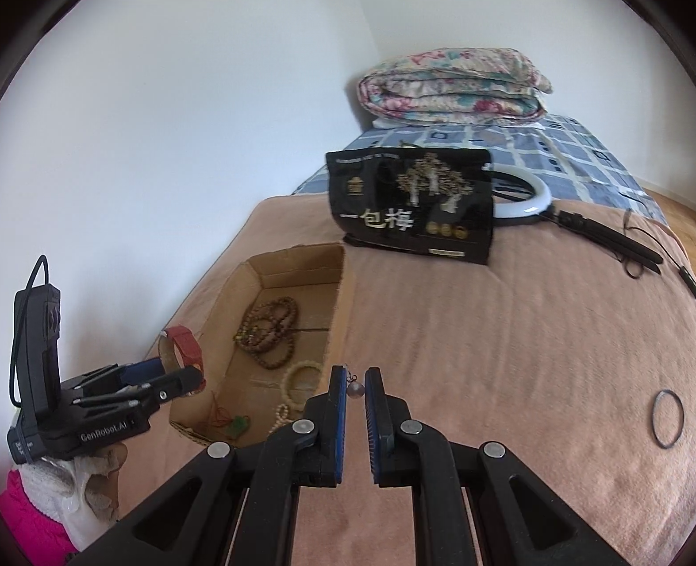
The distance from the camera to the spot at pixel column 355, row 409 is 246 mm.
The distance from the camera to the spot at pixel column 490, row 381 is 223 mm.
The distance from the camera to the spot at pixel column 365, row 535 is 154 mm.
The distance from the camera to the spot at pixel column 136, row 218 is 377 mm.
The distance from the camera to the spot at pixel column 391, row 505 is 170 mm.
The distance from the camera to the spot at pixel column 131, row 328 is 385 mm.
